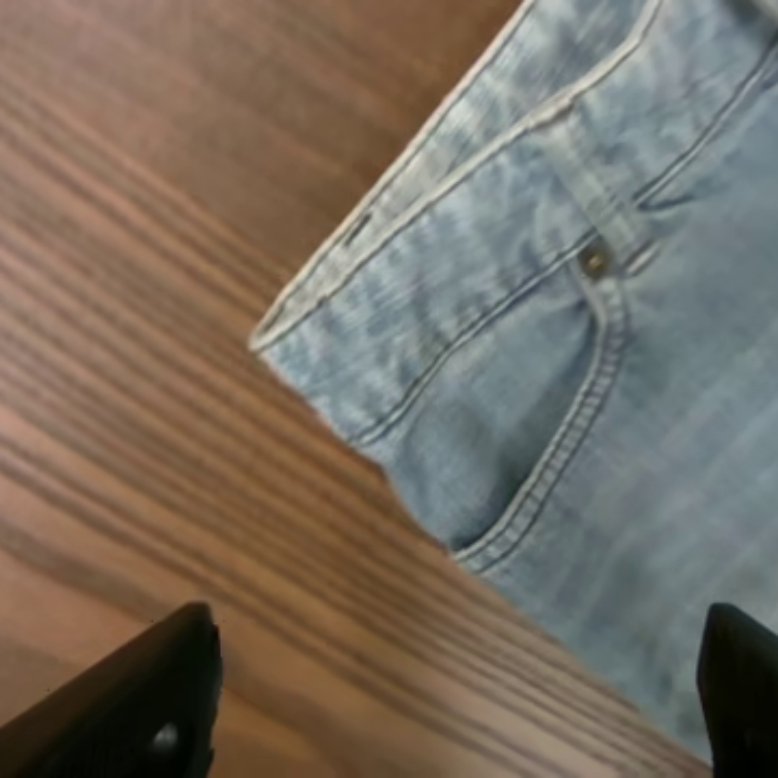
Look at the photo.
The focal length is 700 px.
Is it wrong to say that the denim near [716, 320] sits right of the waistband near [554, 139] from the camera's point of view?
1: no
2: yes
1
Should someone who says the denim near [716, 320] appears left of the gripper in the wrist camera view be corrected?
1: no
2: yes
2
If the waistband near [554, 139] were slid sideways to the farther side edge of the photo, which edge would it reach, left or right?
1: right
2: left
2
